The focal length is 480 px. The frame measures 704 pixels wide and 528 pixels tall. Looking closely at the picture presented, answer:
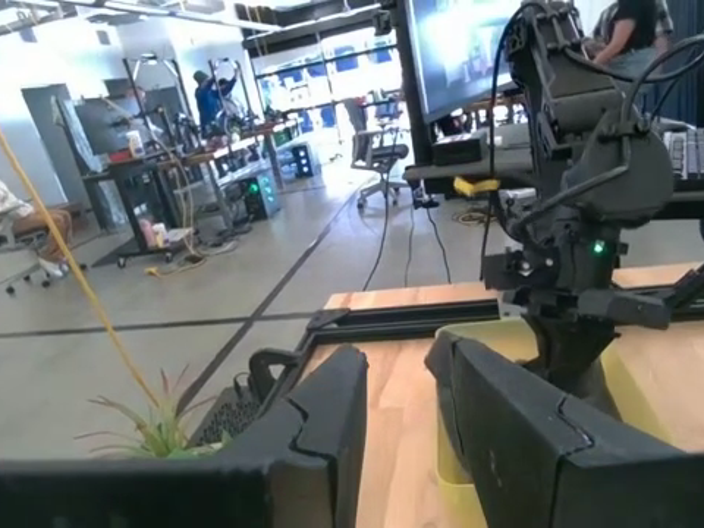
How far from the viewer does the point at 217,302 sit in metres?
3.339

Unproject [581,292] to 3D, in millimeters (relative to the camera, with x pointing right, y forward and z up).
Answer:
(180, 367, -22)

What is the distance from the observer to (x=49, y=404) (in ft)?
8.200

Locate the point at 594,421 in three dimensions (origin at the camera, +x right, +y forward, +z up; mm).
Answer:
(34, 65, -22)

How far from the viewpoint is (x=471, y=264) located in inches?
116.92

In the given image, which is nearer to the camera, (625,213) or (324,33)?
(625,213)

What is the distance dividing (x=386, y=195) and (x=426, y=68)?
3639 millimetres

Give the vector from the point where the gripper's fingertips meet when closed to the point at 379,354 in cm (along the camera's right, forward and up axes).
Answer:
(2.7, 57.5, -11.0)

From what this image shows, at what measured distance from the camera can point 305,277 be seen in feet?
11.201

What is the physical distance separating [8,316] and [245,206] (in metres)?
2.389

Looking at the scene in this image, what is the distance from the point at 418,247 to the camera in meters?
3.506

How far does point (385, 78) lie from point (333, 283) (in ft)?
9.283

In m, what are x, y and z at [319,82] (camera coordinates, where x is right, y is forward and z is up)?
(-0.360, 5.227, 1.986)

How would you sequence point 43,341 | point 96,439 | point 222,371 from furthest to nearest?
1. point 43,341
2. point 222,371
3. point 96,439

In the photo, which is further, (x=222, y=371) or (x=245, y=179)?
(x=245, y=179)

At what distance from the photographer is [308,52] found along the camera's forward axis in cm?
534.0

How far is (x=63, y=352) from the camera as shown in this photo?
307.7cm

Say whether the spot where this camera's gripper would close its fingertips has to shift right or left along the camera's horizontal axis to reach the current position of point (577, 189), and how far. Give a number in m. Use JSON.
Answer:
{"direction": "right", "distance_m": 0.153}

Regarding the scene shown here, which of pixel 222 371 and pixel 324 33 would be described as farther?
pixel 324 33

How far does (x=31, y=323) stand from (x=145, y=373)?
67.49 inches

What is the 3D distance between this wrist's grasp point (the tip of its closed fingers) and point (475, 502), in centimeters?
36.1

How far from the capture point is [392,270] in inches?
125.92

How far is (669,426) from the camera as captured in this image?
45.3 cm

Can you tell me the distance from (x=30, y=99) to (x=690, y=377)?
5.982m

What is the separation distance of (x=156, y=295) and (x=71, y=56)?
3.042 m

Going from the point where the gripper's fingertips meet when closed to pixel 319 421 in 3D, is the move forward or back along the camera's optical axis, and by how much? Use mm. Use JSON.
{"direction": "back", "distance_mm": 42}

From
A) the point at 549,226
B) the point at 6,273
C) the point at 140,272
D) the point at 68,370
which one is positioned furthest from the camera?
the point at 6,273
